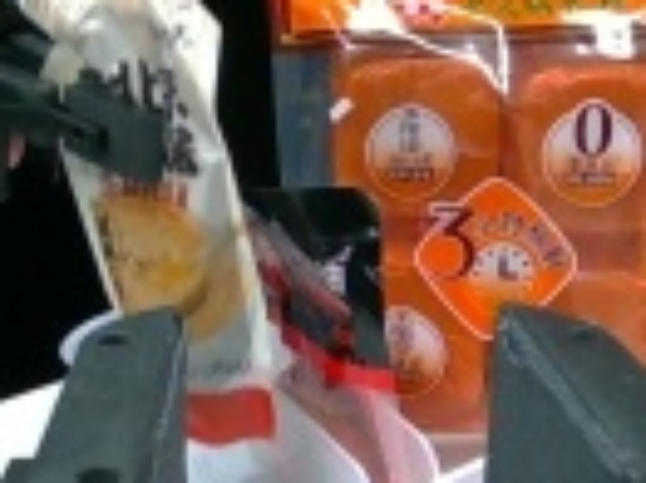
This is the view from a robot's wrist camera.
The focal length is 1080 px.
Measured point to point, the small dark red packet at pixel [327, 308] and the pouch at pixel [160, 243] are 5.8 centimeters apart.
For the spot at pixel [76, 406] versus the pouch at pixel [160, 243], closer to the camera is the spot at pixel [76, 406].
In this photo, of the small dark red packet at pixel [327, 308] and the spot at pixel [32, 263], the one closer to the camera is the small dark red packet at pixel [327, 308].
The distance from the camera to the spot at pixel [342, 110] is 42.5 centimeters.
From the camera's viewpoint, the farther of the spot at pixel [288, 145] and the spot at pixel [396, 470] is the spot at pixel [288, 145].
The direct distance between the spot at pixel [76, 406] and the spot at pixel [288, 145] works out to 36.1 centimeters.
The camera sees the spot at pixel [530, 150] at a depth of 40.4 centimeters.
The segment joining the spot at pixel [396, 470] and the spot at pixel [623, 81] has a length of 15.9 centimeters.
